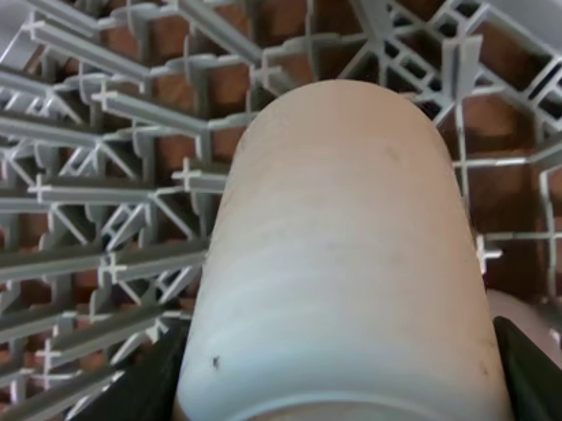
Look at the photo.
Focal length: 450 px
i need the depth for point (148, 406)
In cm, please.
8.1
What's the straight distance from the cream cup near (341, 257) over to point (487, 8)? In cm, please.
20.0
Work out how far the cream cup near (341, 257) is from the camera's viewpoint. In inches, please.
3.1
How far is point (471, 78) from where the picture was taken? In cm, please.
20.7
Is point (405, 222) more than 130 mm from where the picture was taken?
No.
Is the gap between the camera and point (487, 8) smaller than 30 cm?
Yes.
